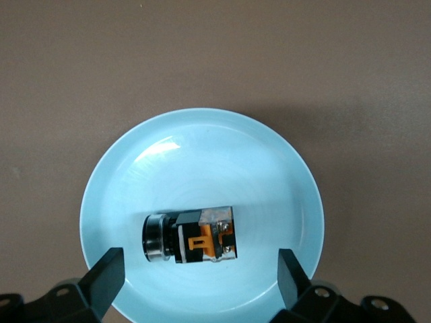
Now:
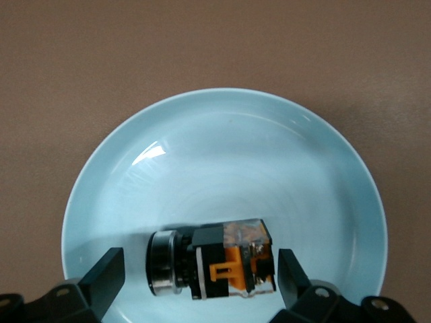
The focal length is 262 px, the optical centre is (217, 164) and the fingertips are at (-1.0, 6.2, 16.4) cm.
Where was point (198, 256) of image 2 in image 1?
[180, 231]
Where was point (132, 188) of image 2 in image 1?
[132, 182]
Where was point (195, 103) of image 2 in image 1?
[180, 118]
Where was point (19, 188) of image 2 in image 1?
[45, 181]
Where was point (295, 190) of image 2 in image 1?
[258, 184]
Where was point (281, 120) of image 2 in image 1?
[246, 131]
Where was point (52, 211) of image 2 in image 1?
[71, 200]
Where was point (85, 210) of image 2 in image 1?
[97, 199]
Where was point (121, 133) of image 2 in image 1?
[124, 141]
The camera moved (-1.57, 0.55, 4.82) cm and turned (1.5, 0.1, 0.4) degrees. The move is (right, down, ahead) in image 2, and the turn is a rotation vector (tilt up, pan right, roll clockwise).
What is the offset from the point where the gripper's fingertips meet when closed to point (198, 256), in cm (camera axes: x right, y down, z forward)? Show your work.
Match in image 1: (180, 231)
Lens distortion: small
Without the rotation = (180, 231) rotated by (-1.5, -0.1, -0.4) degrees = (180, 239)
Parallax in x = 180 − 198 = -18 px
Pixels from centre = 180 − 217 = -37 px
Depth = (focal length × move right − pixels from centre × move ahead) ÷ parallax = (262 × (-1.57) − (-37) × 4.82) ÷ (-18) = (-411.34 − (-178.34)) ÷ (-18) = -233 ÷ (-18) = 12.9 cm
Right of the camera = (x − centre x) × depth ÷ focal length = (198 − 217) × 12.9 ÷ 262 = -0.9 cm
Down from the camera = (y − centre y) × depth ÷ focal length = (256 − 164) × 12.9 ÷ 262 = 4.5 cm
From the fingertips = (right, down, depth) − fingertips = (-0.9, 4.5, 12.9) − (-1.0, 6.2, 16.4) = (0.1, -1.7, -3.5) cm
Between the fingers? no
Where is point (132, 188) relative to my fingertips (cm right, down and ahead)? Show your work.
Match in image 1: (132, 182)
Lens distortion: small
Without the rotation = (132, 182) rotated by (-1.5, -0.1, -0.4) degrees = (131, 190)
Parallax in y = 190 − 188 = 2 px, too small to triangulate
Estimated depth ≈ 15.8 cm
Right of the camera = (x − centre x) × depth ÷ focal length = (132 − 217) × 15.8 ÷ 262 = -5.1 cm
Down from the camera = (y − centre y) × depth ÷ focal length = (188 − 164) × 15.8 ÷ 262 = 1.4 cm
From the fingertips = (right, down, depth) − fingertips = (-5.1, 1.4, 15.8) − (-1.0, 6.2, 16.4) = (-4.1, -4.8, -0.6) cm
Between the fingers? no
